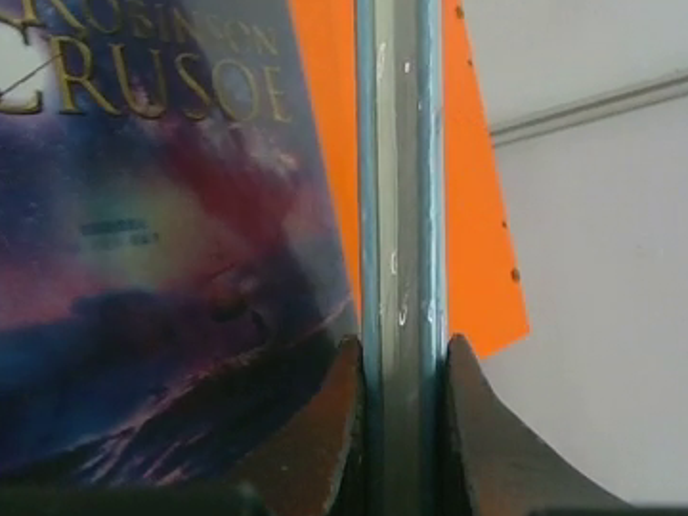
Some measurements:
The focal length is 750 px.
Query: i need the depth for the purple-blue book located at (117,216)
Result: 201 mm.
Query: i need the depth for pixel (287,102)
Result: 272 mm.
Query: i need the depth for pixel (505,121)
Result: 1101 mm.
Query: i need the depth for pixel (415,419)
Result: 93 mm.
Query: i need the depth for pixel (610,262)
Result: 1004 mm.
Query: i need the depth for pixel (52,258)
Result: 185 mm.
